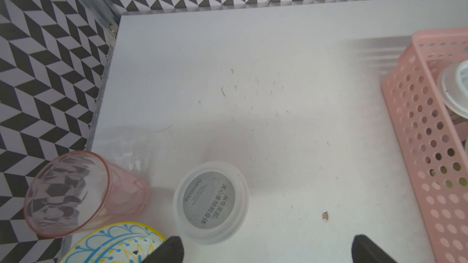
Does aligning the hand with the seventh cup @ column 210, row 202 involve moving right? Answer yes or no.
no
How far must I translate sideways so my jaws align with the patterned bowl @ column 108, row 252? I need it in mm.
165 mm to the left
Would moving the gripper 120 mm in its pointing direction leave it still before the seventh cup @ column 210, row 202? Answer yes or no.
no
From the tips of the fingers, how far forward along the approach axis is the patterned bowl @ column 108, row 252? I need it in mm.
approximately 58 mm
